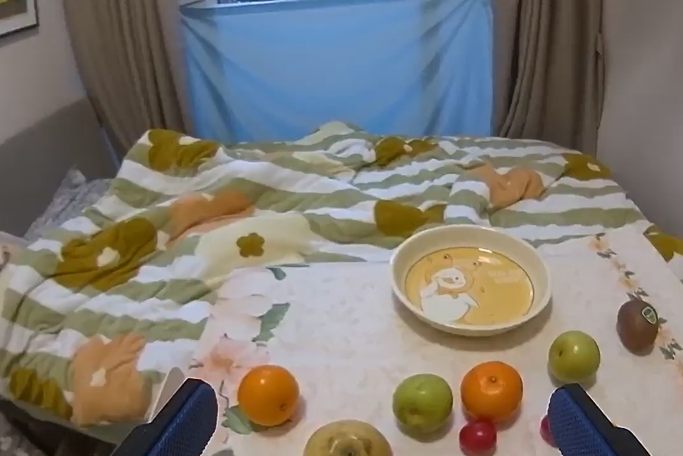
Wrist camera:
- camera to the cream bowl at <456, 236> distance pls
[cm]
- Approx. 54.6 centimetres
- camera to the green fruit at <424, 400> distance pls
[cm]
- Approx. 31.8 centimetres
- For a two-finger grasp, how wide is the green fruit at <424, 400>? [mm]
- Approx. 52 millimetres
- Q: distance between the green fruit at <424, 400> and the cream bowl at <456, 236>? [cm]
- Approx. 28.5 centimetres
